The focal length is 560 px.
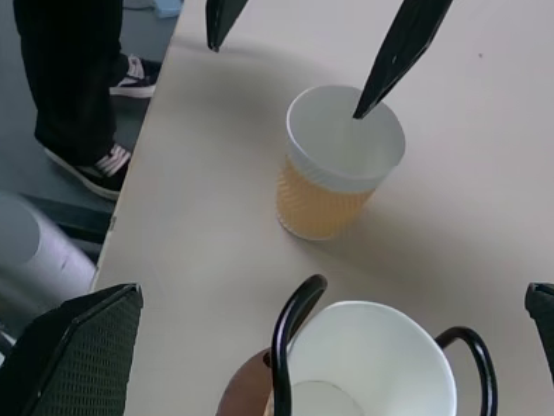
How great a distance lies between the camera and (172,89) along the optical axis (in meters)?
0.427

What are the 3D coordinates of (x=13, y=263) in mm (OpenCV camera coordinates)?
(-225, 48, 469)

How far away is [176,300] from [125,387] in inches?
9.80

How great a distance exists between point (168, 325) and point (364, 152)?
16.5 centimetres

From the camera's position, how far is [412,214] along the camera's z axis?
41.2 centimetres

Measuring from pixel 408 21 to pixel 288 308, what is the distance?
0.118 metres

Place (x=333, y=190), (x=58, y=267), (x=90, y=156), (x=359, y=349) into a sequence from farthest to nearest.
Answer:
(x=90, y=156) > (x=58, y=267) > (x=333, y=190) > (x=359, y=349)

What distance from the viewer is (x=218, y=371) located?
0.318 meters

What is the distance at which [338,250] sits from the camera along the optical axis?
382 millimetres

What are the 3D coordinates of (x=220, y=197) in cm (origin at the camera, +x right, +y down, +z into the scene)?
(-3.9, -0.7, 38.6)

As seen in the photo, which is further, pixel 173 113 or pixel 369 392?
pixel 173 113

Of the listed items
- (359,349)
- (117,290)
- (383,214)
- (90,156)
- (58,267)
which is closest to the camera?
(117,290)

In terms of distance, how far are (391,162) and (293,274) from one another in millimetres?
98

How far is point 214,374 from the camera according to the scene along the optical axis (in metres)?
0.316

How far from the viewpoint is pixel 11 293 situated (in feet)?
1.563

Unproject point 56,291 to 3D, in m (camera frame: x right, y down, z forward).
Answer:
(-0.201, 0.077, 0.504)

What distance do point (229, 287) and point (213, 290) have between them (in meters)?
0.011

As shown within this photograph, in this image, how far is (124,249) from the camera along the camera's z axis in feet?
1.140

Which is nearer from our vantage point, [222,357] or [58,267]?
[222,357]

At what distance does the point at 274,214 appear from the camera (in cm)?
38.8

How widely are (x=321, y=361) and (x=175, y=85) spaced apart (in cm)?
24.9

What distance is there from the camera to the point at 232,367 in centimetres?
32.1

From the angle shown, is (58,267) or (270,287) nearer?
(270,287)
